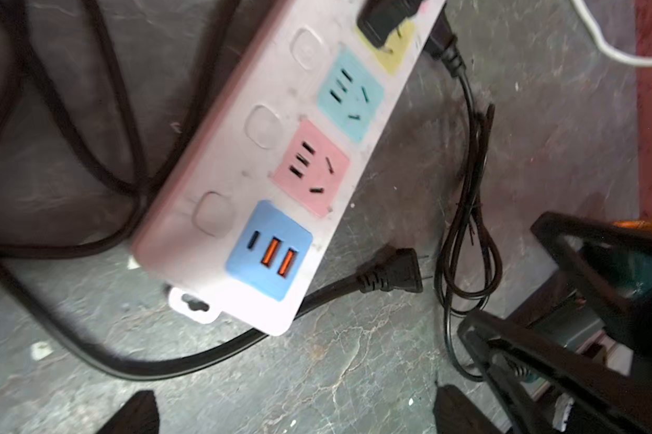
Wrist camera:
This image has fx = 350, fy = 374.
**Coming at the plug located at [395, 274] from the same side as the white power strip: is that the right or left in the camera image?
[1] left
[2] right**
1

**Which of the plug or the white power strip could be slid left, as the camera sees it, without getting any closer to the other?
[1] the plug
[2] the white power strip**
2

